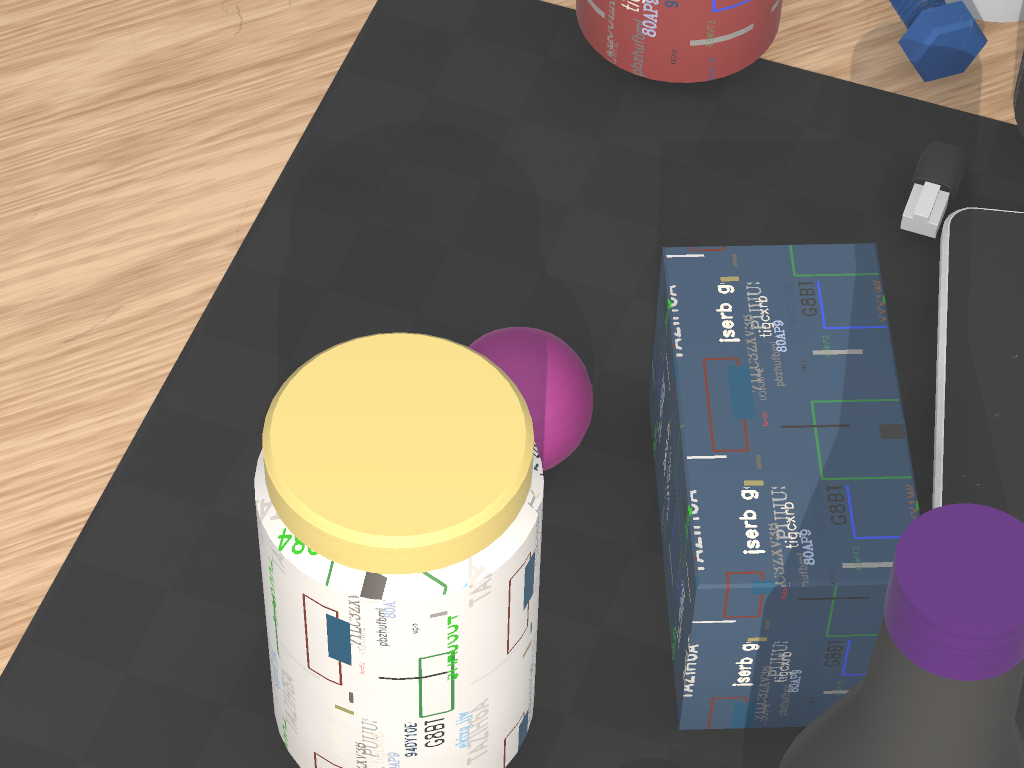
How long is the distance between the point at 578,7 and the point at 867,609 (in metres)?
0.29

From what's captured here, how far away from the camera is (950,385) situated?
85.0 centimetres

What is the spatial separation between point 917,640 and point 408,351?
203 millimetres

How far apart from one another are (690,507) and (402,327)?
160 mm

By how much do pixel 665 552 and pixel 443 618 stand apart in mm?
137

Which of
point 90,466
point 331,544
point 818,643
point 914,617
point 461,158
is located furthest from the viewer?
point 461,158

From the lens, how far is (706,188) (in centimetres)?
91.0

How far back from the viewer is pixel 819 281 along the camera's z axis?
0.79m

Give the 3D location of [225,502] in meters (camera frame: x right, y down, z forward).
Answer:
(-0.085, 0.035, 0.828)

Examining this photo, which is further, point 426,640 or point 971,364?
point 971,364

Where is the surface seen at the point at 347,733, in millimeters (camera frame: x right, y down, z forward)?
(-43, 91, 732)

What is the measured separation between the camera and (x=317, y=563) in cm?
68.2

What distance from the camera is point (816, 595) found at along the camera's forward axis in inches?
28.80

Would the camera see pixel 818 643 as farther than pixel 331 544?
Yes

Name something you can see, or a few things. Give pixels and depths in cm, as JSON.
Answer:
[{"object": "box", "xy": [775, 475], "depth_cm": 74.9}]

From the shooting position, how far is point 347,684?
713 mm

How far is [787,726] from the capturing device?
78.2 centimetres

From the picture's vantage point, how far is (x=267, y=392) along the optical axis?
854 mm
